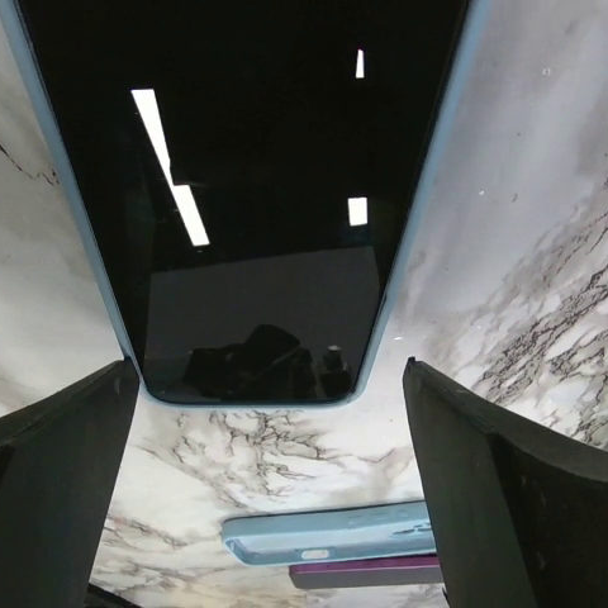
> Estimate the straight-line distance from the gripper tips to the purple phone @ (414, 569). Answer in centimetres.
34 cm
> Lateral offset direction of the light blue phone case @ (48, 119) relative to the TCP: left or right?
Left
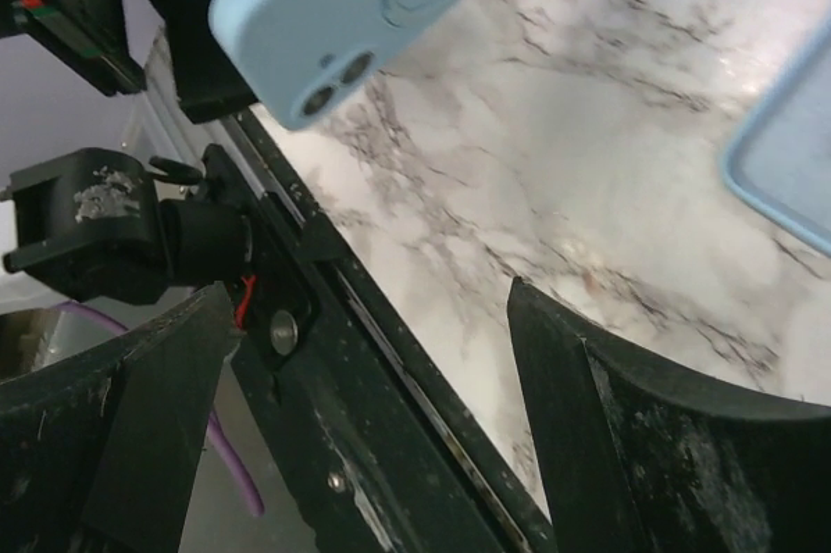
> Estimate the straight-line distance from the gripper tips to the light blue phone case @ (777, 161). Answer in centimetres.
15 cm
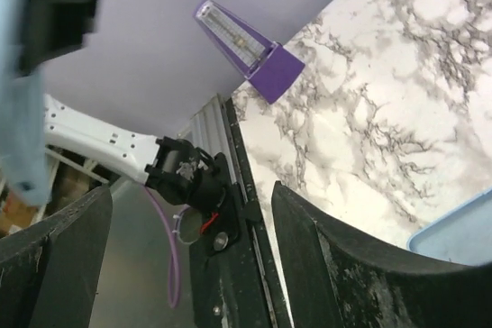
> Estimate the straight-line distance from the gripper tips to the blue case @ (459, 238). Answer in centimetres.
29 cm
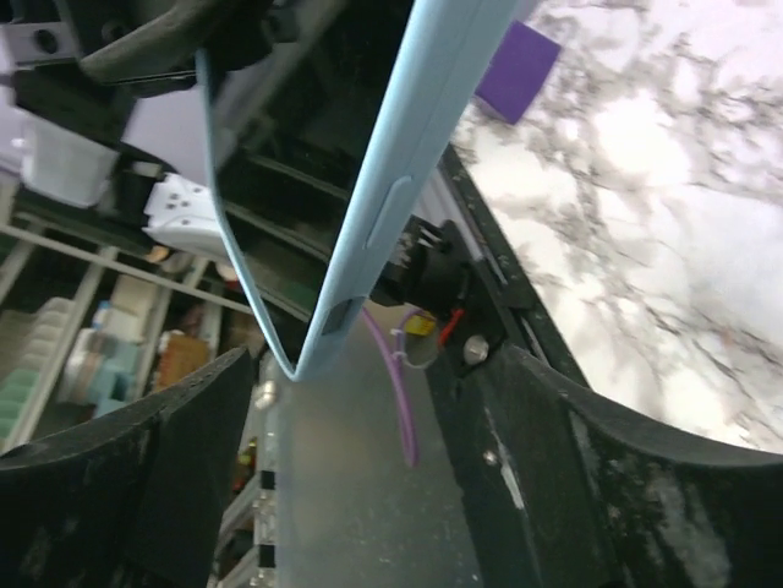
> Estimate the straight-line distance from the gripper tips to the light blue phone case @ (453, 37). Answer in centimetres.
11 cm
